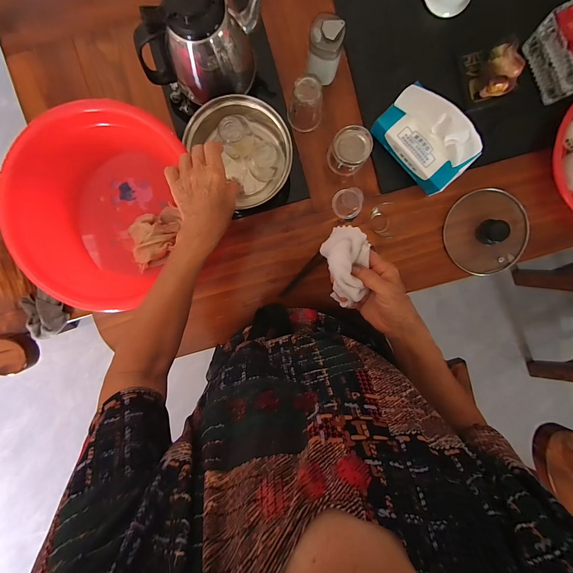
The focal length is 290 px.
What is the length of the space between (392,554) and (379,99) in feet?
1.995

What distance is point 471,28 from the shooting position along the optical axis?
520 millimetres

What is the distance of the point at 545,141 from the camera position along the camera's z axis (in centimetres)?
51.6

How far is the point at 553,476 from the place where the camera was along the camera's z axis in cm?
66.2

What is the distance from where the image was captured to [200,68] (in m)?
0.439

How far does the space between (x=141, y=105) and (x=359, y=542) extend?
0.653 m

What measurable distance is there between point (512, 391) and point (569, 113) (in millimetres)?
1120

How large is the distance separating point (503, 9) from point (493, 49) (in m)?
0.090

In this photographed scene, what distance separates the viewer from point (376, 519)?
174 mm

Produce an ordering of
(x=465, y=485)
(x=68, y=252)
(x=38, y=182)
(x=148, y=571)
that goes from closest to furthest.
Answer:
(x=148, y=571)
(x=465, y=485)
(x=38, y=182)
(x=68, y=252)

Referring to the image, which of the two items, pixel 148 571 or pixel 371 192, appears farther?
pixel 371 192

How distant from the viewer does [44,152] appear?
0.433 m

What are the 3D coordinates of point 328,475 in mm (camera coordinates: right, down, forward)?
(29, 131, 205)

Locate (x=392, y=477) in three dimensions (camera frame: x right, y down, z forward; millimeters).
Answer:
(72, 130, 200)

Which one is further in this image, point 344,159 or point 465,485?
point 344,159

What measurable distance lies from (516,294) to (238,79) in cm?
130.7

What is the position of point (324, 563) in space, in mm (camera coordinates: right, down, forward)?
(21, 156, 165)

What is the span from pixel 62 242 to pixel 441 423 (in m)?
0.602

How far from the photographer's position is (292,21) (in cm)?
50.7

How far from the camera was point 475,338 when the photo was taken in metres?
1.343

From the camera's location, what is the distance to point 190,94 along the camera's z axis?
503 mm

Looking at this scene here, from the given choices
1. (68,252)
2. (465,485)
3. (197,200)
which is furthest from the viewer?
(68,252)

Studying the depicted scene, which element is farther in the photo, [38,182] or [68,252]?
[68,252]
